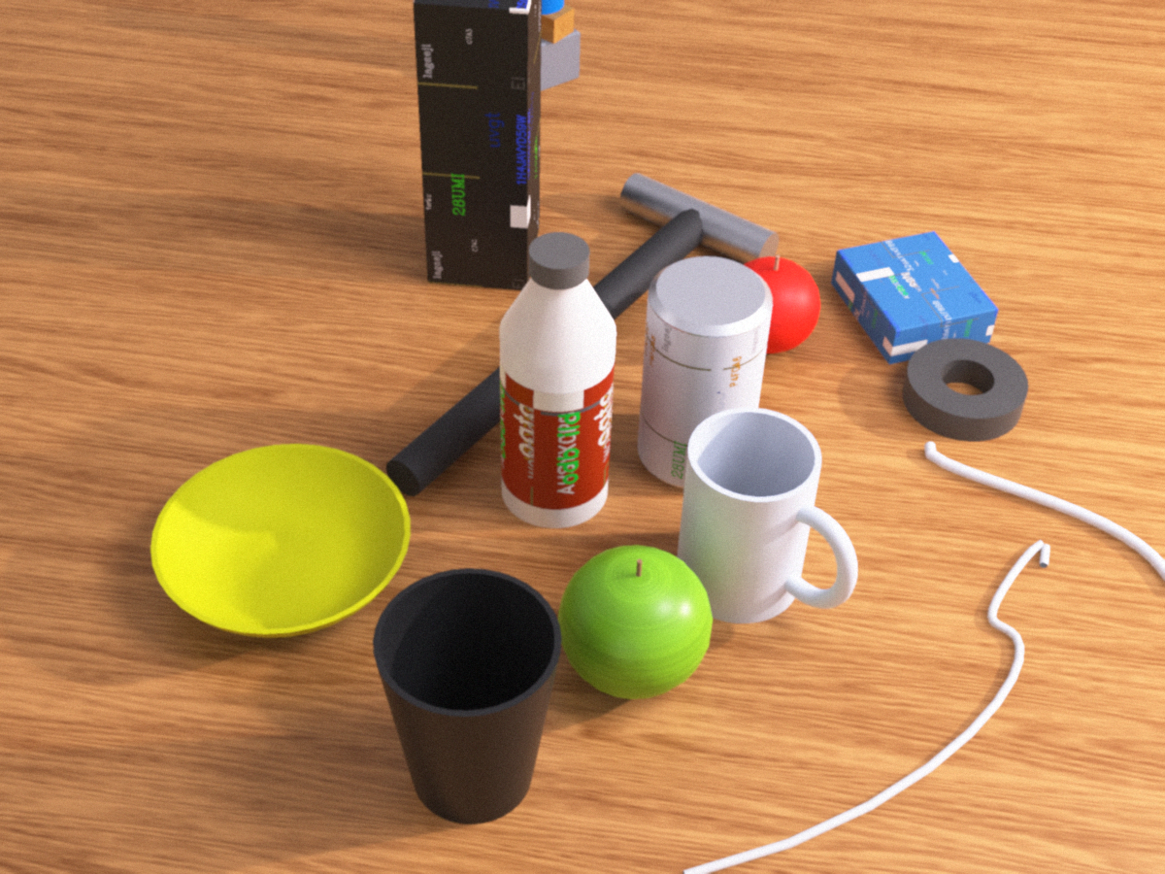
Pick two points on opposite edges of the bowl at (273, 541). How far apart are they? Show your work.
Physical size ≈ 13.3 cm
Opposite edges: (153, 562), (409, 519)
Apparent size = √((409 - 153)² + (562 - 519)²) = 260 px
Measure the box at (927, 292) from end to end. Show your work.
Physical size ≈ 7.9 cm
Opposite edges: (851, 310), (975, 282)
Apparent size = √((975 - 851)² + (310 - 282)²) = 127 px
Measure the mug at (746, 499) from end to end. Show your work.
Physical size ≈ 11.0 cm
Opposite edges: (718, 414), (784, 609)
Apparent size = √((784 - 718)² + (609 - 414)²) = 206 px
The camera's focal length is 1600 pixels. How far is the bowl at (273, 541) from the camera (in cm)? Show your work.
Distance from the camera = focal length × physical size / apparent size = 1600 × 13.3 / 260 = 81.8 cm
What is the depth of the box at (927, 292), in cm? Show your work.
Distance from the camera = focal length × physical size / apparent size = 1600 × 7.9 / 127 = 99.5 cm
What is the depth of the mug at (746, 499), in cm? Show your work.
Distance from the camera = focal length × physical size / apparent size = 1600 × 11.0 / 206 = 85.4 cm
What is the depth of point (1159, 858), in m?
0.747
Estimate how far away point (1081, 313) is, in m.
1.034
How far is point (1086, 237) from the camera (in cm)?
109.3
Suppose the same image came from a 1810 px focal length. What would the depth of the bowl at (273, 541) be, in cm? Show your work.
Distance from the camera = focal length × physical size / apparent size = 1810 × 13.3 / 260 = 92.6 cm
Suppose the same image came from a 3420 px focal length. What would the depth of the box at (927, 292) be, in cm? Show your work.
Distance from the camera = focal length × physical size / apparent size = 3420 × 7.9 / 127 = 212.7 cm
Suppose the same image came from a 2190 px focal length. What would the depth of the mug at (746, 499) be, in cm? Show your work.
Distance from the camera = focal length × physical size / apparent size = 2190 × 11.0 / 206 = 116.9 cm
